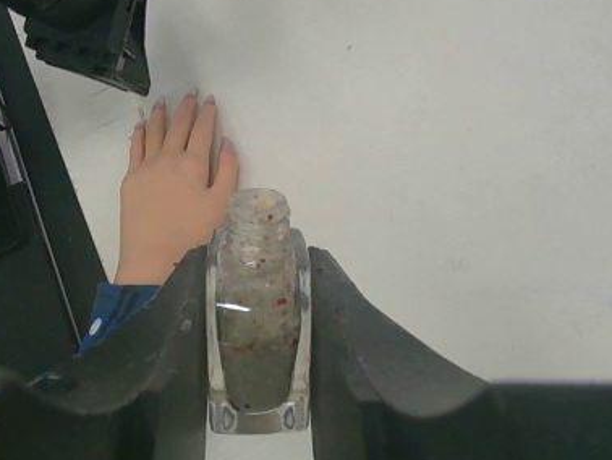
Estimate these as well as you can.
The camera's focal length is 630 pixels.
Where along the depth axis is the spot at (335, 449), counting from the camera?
Roughly 8.0 cm.
Is distance camera to the spot at (570, 102) smaller than 40 cm? Reply YES or NO.
NO.
Is the spot at (221, 371) in front of the spot at (340, 374), as seen from the camera? Reply YES or NO.
NO.
I wonder if the spot at (156, 381) is further away from the camera than the spot at (530, 255). Reply YES or NO.
NO.
For this image, determine the depth of the spot at (211, 365).
Roughly 12.2 cm.
